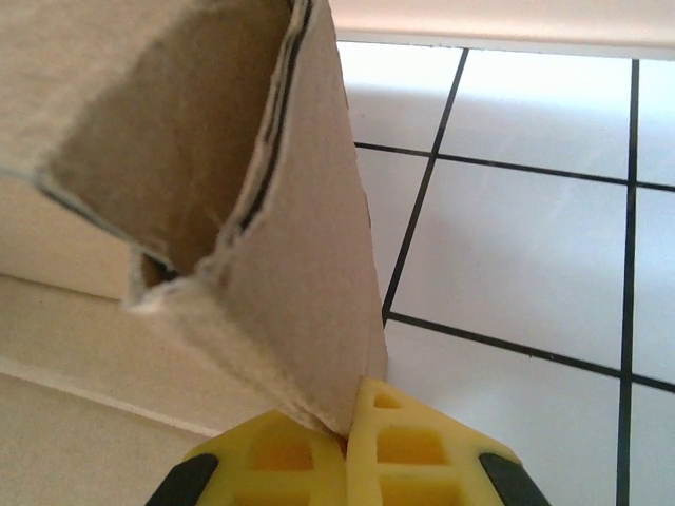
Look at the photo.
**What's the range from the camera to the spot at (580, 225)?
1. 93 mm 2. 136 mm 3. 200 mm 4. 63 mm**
3

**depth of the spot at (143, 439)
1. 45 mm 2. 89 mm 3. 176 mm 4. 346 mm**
3

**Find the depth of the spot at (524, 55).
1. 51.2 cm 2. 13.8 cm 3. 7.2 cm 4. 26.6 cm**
4

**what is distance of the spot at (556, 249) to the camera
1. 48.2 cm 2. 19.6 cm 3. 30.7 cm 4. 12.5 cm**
2

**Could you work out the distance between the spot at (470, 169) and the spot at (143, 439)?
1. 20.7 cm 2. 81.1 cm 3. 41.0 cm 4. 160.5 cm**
1

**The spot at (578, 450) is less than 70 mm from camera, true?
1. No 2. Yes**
1

